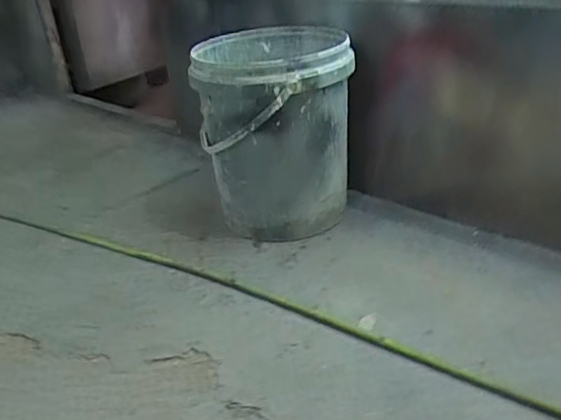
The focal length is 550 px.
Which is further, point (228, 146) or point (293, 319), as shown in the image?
point (228, 146)

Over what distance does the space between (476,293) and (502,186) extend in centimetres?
21.8

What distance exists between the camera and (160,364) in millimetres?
843

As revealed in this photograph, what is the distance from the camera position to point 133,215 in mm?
1261

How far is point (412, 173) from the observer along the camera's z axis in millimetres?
1215

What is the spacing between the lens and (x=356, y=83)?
1059mm

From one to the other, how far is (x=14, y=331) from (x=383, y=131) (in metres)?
0.792

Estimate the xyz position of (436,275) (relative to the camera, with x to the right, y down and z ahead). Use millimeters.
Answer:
(269, 113, 956)

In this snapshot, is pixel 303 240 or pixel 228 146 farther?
pixel 303 240

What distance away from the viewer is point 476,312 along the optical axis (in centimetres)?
86.6

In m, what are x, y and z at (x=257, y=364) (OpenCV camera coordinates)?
(-0.034, 0.226, 0.810)

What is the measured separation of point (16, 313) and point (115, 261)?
7.97 inches

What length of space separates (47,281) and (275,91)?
21.67 inches

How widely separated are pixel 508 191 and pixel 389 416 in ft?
1.610

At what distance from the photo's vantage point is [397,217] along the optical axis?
1.158m

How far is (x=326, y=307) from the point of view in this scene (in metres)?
0.902

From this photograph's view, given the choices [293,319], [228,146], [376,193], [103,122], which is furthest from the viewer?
[103,122]

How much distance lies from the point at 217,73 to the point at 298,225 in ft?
1.095

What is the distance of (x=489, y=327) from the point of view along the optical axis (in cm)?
83.5

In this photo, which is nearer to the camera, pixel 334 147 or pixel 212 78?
pixel 212 78

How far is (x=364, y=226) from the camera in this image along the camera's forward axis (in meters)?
1.138

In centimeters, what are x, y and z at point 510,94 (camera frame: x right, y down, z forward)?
(36.0, -18.2, 86.9)

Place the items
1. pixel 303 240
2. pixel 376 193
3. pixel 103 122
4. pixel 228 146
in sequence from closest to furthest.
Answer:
pixel 228 146, pixel 303 240, pixel 376 193, pixel 103 122
